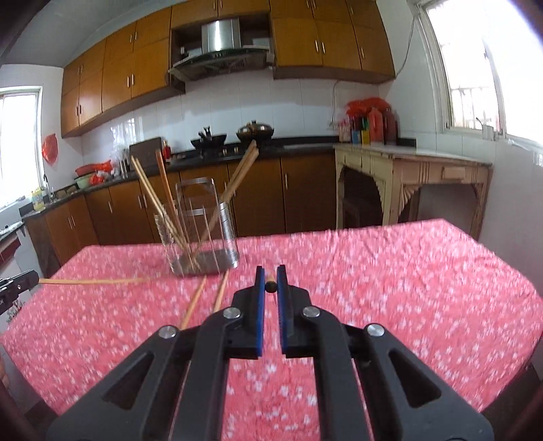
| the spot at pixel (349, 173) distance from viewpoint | 133.6 centimetres. |
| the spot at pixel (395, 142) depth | 152.6 centimetres. |
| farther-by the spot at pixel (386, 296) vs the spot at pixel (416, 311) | 4.4 centimetres. |
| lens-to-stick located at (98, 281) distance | 34.0 centimetres. |
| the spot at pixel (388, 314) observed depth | 23.8 centimetres. |
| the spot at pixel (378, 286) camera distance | 29.8 centimetres. |
